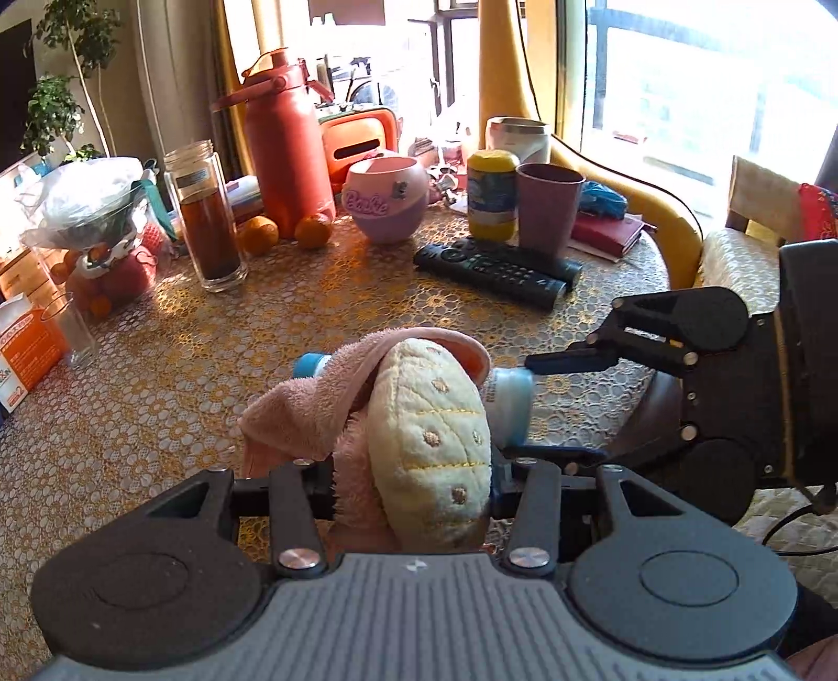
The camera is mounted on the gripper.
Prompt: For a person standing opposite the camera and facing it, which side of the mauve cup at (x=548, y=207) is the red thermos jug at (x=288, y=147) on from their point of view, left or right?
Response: right

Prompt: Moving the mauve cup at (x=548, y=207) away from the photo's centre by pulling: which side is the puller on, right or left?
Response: right

